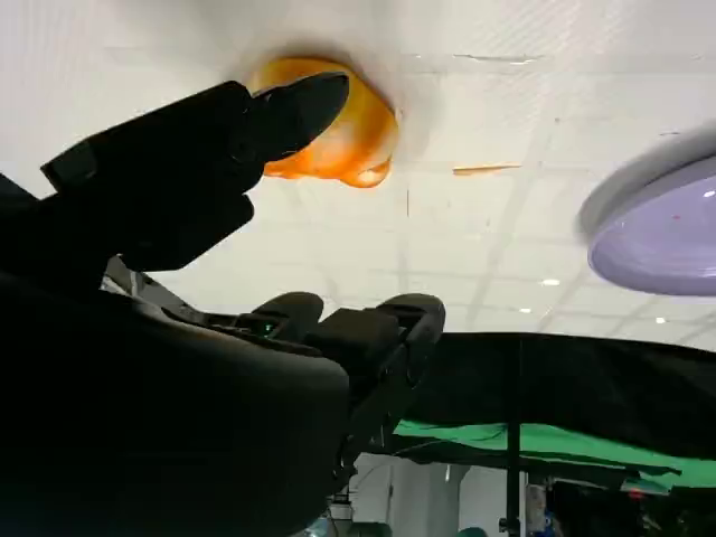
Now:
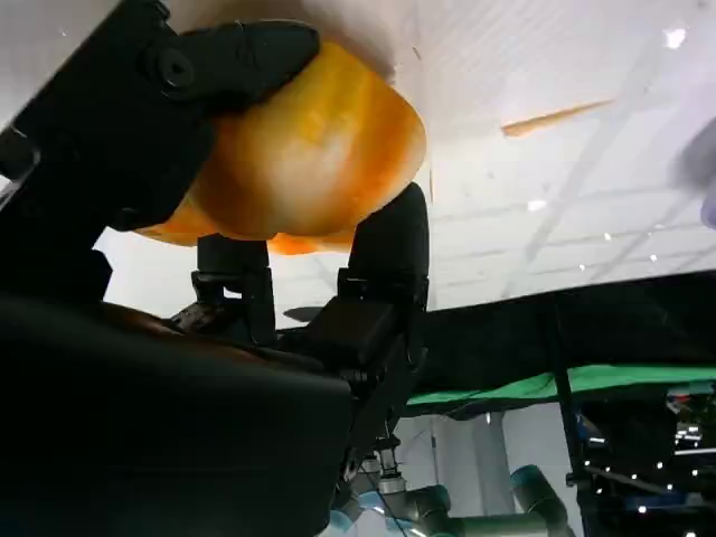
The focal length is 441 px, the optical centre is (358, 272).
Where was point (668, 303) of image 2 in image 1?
[621, 384]
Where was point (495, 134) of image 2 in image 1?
[449, 173]
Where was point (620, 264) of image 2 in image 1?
[561, 315]
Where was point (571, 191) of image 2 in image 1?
[506, 231]
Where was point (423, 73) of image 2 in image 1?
[405, 124]
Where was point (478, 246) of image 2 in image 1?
[442, 267]
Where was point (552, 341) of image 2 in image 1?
[511, 395]
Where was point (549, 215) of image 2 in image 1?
[494, 249]
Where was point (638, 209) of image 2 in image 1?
[560, 260]
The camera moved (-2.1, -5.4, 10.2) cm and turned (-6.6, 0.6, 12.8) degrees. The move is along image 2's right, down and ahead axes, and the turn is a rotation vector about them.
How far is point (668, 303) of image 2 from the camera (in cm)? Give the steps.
Same point in image 1: (621, 384)
Lens distortion: small
Without the rotation = (621, 384) rotated by (6.6, -0.6, -12.8) degrees = (623, 272)
Parallax in x = 623 - 668 = -45 px
Pixels from centre = 623 - 358 = 265 px
Depth = (focal length × move right - pixels from centre × move ahead) / parallax = (441 × (-2.1) - 265 × 10.2) / (-45) = (-926.1 - 2703) / (-45) = -3629.1 / (-45) = 80.6 cm
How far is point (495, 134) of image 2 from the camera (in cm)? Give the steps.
Same point in image 1: (449, 173)
Lens distortion: small
Without the rotation = (449, 173) rotated by (6.6, -0.6, -12.8) degrees = (417, 101)
Parallax in x = 417 - 495 = -78 px
Pixels from centre = 417 - 358 = 59 px
Depth = (focal length × move right - pixels from centre × move ahead) / parallax = (441 × (-2.1) - 59 × 10.2) / (-78) = (-926.1 - 601.8) / (-78) = -1527.9 / (-78) = 19.6 cm
